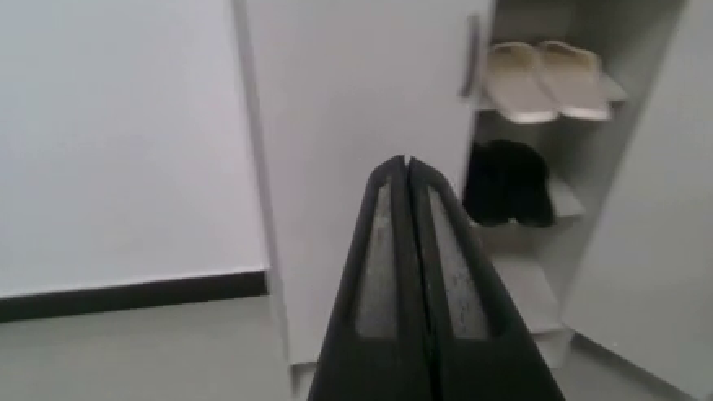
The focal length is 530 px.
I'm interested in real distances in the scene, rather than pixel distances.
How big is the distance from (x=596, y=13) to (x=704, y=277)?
451mm

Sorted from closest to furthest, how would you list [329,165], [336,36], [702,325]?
[336,36], [329,165], [702,325]

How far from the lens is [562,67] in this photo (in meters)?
0.79

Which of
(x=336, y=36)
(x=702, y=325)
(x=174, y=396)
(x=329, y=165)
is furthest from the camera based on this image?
(x=174, y=396)

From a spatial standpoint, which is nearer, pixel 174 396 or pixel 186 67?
pixel 186 67

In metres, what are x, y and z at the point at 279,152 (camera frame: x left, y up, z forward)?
(0.094, 0.059, 0.649)

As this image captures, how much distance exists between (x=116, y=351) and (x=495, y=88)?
96.7 cm

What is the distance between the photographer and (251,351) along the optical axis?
1169 mm

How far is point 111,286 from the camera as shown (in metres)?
1.19

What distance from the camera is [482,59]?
61.6 cm

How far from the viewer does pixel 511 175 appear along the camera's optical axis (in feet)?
3.21

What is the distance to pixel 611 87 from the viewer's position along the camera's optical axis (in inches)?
31.69

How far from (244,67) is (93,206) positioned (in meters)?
0.66

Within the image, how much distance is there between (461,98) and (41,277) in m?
1.00

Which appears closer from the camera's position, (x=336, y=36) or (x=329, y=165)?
(x=336, y=36)

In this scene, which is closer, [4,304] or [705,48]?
[705,48]

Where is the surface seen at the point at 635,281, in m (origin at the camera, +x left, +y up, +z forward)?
(-0.470, -0.136, 0.881)

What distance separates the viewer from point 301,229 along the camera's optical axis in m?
0.74

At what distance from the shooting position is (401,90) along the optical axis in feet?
2.06

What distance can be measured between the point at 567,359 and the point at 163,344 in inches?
35.31

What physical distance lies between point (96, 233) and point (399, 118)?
0.76 m

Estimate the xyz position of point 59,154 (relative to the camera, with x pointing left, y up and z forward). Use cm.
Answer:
(54.0, 8.5, 96.3)

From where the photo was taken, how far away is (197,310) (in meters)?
1.24
